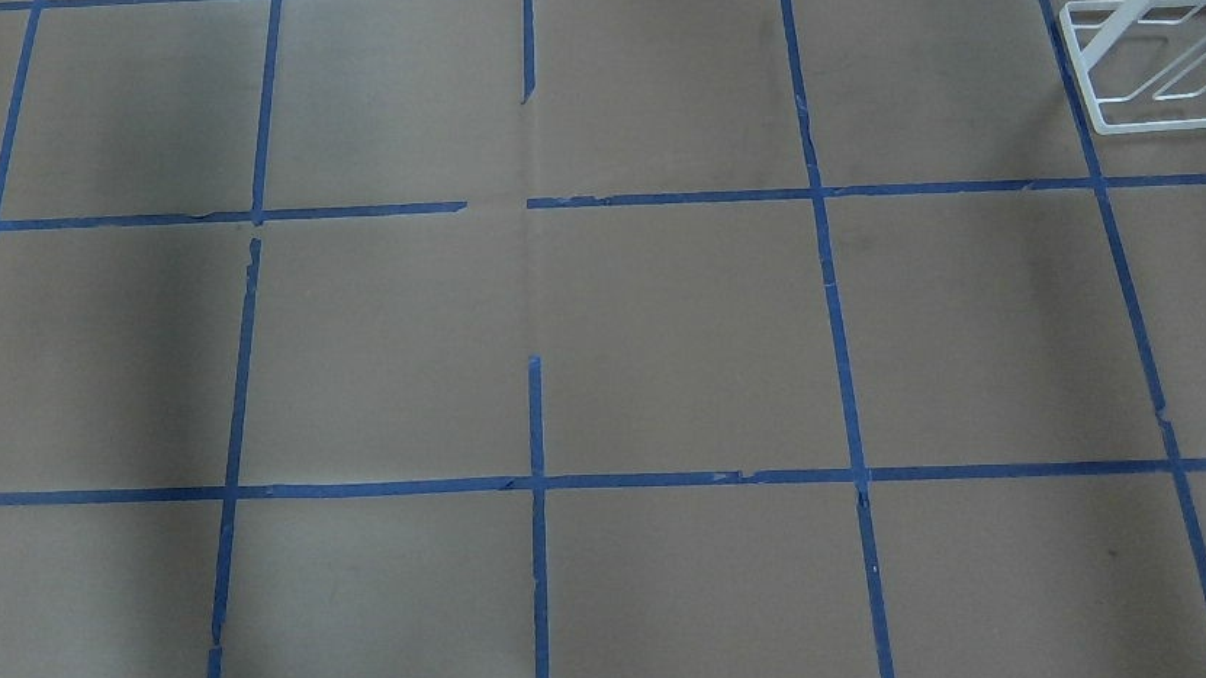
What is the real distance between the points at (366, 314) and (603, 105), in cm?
28.3
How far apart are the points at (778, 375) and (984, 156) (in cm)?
27.4
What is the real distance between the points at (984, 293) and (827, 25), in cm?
28.1
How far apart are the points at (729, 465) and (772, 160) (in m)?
0.271
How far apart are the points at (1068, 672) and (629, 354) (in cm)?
37.9
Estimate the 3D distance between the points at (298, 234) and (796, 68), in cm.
47.3
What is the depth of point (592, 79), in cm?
93.6
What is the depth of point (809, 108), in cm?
90.6
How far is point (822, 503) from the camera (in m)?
0.769
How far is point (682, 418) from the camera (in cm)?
79.8
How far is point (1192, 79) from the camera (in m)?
0.884
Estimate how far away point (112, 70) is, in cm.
96.6
